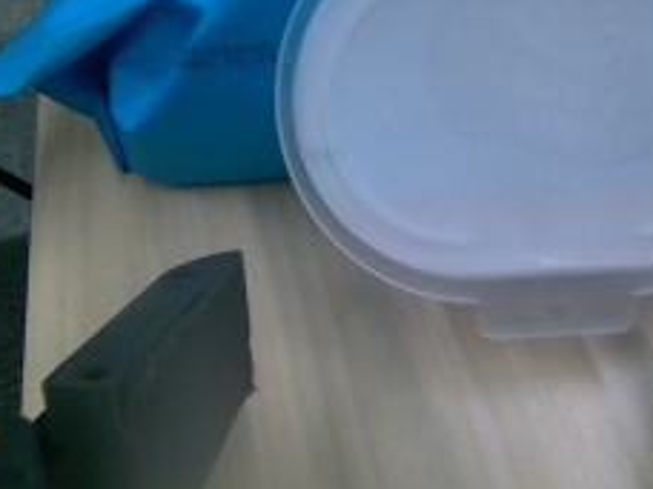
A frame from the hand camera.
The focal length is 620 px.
> What's the distance from my viewpoint to the open lid near <557, 115>, in millimetres? Just the number.
102
> I'm trying to tell which is farther from the camera, pixel <267, 152> or pixel <519, 255>.
pixel <267, 152>
> How far does the camera sit from pixel <270, 273>, in millimetres? Just the number.
140
> How far into the scene is pixel <442, 70>, counting from the camera, in millimetres? Just the number.
103
